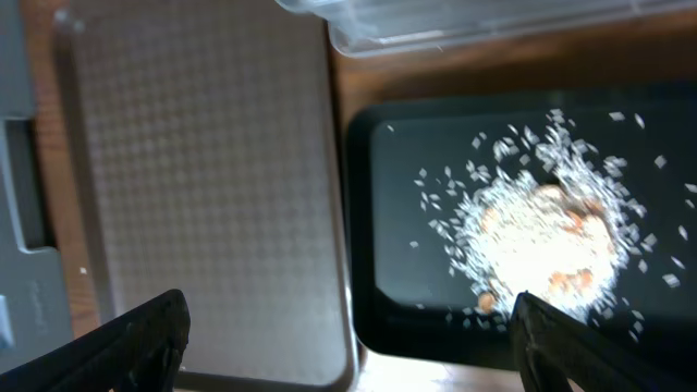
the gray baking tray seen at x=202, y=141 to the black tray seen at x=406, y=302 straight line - 23.8 centimetres.
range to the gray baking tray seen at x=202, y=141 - 33.6 centimetres.
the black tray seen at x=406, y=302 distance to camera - 29.5 centimetres.
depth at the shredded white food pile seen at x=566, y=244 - 24.1 centimetres.
